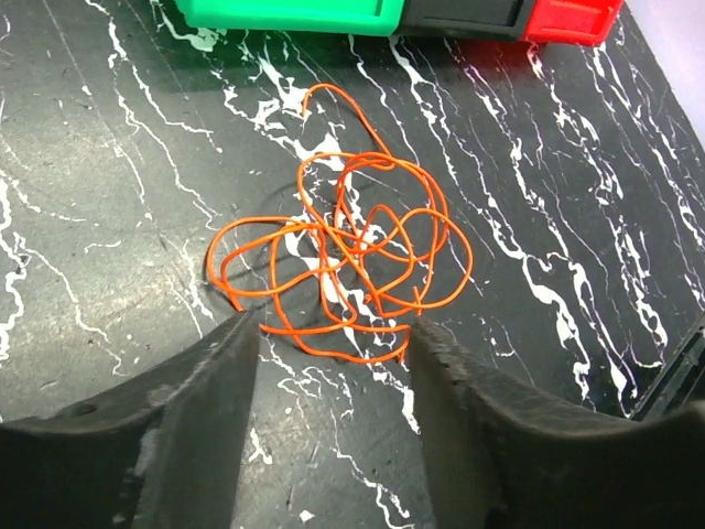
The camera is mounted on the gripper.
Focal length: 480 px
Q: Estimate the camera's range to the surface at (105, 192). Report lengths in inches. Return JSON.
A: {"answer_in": 7}
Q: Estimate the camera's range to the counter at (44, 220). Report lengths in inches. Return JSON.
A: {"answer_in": 7}
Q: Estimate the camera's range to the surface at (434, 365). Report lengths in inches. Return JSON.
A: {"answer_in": 4}
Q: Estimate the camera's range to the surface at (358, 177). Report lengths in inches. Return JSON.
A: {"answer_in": 10}
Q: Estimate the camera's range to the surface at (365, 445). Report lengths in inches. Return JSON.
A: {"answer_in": 9}
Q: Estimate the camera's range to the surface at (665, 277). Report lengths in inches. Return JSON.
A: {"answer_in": 16}
